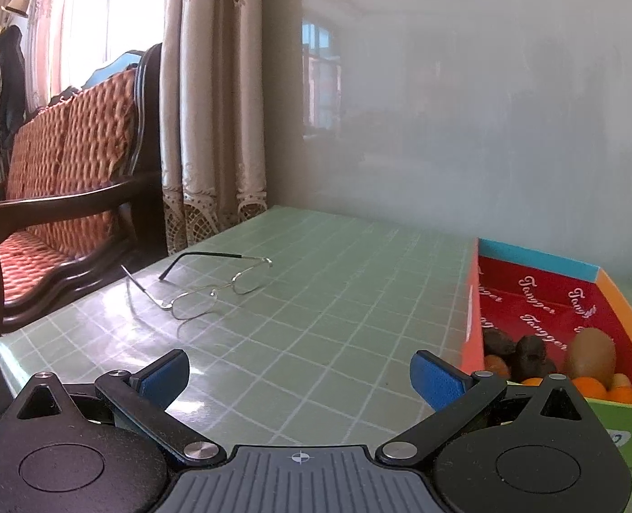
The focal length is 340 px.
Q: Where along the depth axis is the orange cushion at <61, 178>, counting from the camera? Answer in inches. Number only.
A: 33
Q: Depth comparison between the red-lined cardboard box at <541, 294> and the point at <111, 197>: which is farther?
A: point at <111, 197>
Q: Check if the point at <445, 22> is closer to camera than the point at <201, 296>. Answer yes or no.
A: No.
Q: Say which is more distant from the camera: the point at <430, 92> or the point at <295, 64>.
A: point at <295, 64>
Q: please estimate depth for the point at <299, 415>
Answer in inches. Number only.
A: 8
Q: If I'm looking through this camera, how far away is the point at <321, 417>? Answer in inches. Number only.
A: 8
